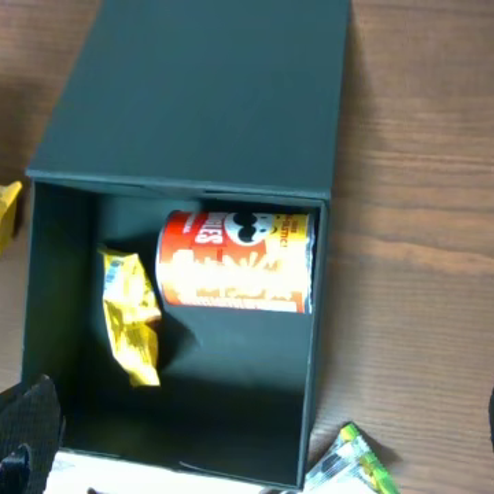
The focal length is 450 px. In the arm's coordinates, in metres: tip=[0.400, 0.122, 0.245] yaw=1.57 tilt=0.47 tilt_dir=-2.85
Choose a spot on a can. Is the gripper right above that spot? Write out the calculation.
Can: pixel (233, 255)
Spot straight below the gripper: (311, 307)
Gap right in the image: about -0.050 m
Gap up in the image: about 0.032 m
Image right, in the arm's axes = (cos(yaw), sin(yaw)) = (cos(1.57), sin(1.57)) = (0.001, 1.000)
Image up, in the arm's axes = (-sin(yaw), cos(yaw)) = (-1.000, 0.001)
Move = gap right * image right + gap up * image up = -0.050 * (0.001, 1.000) + 0.032 * (-1.000, 0.001) = (-0.032, -0.050) m
New position = tip + move = (0.400, 0.122) + (-0.032, -0.050) = (0.368, 0.072) m
Length of the move = sqrt((-0.032)^2 + (-0.050)^2) = 0.059 m
Lined up (within 0.02 m)? 0.059 >= 0.02, so no
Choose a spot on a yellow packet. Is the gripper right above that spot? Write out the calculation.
Yellow packet: pixel (129, 297)
Spot straight below the gripper: (311, 307)
Gap right in the image: about -0.140 m
Gap up in the image: about 0.000 m
Image right, in the arm's axes = (cos(yaw), sin(yaw)) = (cos(1.57), sin(1.57)) = (0.001, 1.000)
Image up, in the arm's axes = (-sin(yaw), cos(yaw)) = (-1.000, 0.001)
Move = gap right * image right + gap up * image up = -0.140 * (0.001, 1.000) + 0.000 * (-1.000, 0.001) = (0.000, -0.140) m
New position = tip + move = (0.400, 0.122) + (0.000, -0.140) = (0.400, -0.018) m
Length of the move = sqrt(0.000^2 + (-0.140)^2) = 0.140 m
Lined up (within 0.02 m)? 0.140 >= 0.02, so no
